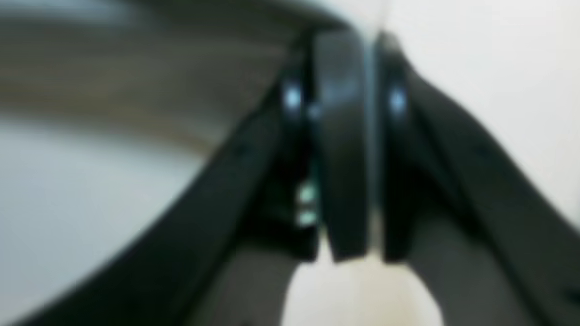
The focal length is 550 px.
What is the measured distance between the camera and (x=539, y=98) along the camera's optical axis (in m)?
0.249

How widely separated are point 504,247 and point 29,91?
0.151m

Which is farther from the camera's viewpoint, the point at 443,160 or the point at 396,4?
the point at 396,4

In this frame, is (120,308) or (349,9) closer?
(120,308)

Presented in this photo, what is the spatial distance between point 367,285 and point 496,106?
0.099 metres

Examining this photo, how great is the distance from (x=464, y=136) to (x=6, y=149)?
0.145m

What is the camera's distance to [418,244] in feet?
0.324

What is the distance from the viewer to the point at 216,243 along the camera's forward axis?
0.071 m

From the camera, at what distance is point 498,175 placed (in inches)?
3.00

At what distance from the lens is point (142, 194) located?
0.184 m

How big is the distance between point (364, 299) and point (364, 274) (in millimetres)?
12

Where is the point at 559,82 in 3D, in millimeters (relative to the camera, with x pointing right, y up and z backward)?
(131, 39, -250)

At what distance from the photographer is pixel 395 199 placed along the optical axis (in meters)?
0.100

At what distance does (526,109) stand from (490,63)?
3.3 centimetres

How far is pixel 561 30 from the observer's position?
0.792 feet

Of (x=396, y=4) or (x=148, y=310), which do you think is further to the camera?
(x=396, y=4)

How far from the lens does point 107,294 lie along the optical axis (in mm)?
63

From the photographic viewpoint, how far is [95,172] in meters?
0.183

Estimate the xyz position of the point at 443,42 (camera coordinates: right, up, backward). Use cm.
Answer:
(6.5, 5.1, -22.1)

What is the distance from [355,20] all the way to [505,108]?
0.090 metres

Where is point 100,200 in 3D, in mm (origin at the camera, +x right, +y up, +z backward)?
(-59, -11, -187)
